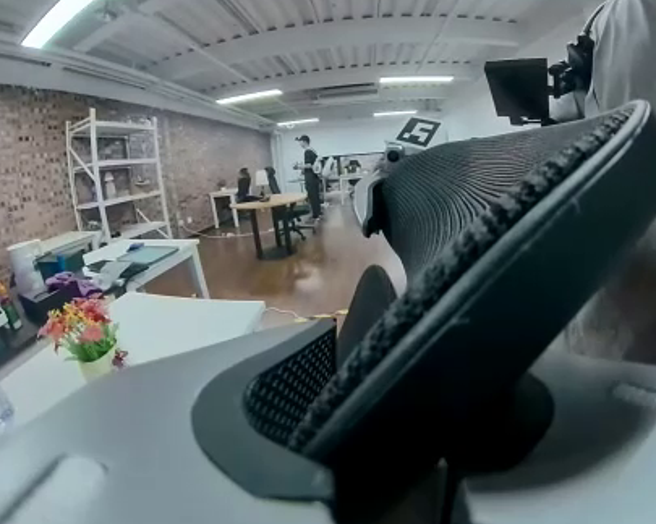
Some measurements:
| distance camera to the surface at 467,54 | 2.773 m |
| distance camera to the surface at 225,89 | 3.976 m |
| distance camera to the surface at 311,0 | 1.668 m |
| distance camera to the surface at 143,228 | 2.709 m |
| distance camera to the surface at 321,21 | 2.091 m |
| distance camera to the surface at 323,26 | 2.146 m |
